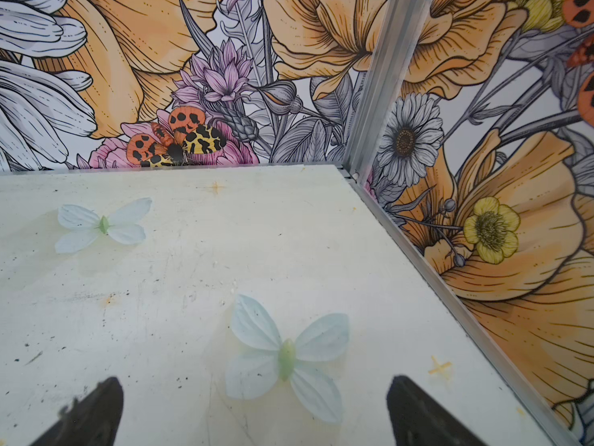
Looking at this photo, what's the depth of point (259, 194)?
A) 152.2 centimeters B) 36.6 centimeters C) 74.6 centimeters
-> B) 36.6 centimeters
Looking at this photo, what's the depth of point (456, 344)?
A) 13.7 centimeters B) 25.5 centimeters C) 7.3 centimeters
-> B) 25.5 centimeters
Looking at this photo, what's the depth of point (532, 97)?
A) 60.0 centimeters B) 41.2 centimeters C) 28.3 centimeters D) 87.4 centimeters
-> C) 28.3 centimeters
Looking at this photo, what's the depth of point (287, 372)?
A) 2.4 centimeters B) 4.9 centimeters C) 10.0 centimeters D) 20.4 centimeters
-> D) 20.4 centimeters
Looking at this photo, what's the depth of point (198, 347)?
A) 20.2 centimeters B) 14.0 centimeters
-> A) 20.2 centimeters
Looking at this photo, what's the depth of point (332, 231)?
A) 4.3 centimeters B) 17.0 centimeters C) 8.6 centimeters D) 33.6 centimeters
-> D) 33.6 centimeters
